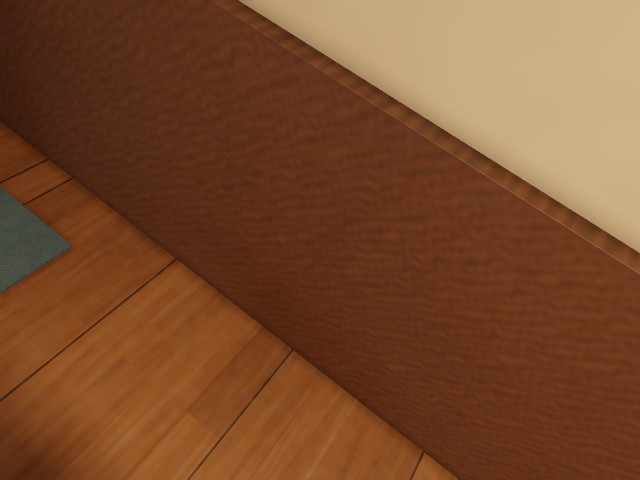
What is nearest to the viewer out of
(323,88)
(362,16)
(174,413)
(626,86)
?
(626,86)

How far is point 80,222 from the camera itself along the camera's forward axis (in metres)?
1.587

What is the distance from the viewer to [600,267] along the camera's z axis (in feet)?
2.439

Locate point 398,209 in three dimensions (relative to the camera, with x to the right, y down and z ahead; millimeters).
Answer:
(157, -61, 909)

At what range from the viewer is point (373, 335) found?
47.54 inches

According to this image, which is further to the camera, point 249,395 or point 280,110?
point 249,395

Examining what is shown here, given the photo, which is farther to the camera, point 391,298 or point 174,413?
point 174,413

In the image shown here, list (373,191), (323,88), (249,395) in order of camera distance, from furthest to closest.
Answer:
1. (249,395)
2. (373,191)
3. (323,88)

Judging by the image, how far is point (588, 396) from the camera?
0.917 metres

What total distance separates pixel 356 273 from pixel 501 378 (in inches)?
15.94

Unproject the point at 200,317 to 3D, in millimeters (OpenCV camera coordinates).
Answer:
(-394, 255, 1494)

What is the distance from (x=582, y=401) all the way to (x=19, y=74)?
5.944ft

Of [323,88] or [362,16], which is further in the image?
[323,88]

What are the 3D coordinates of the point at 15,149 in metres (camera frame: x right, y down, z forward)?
(-1.142, -0.339, 1.699)

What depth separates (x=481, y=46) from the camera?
69.7 cm

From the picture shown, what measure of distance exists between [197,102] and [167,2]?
0.211m

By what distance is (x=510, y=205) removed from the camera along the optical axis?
768 millimetres

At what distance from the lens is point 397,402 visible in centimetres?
133.6

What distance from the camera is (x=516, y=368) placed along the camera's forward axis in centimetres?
98.4

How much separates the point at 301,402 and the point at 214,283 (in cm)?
48.7

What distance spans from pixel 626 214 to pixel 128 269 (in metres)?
1.399

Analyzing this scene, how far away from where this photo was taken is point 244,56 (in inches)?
35.45

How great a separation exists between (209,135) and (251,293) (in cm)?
54.7
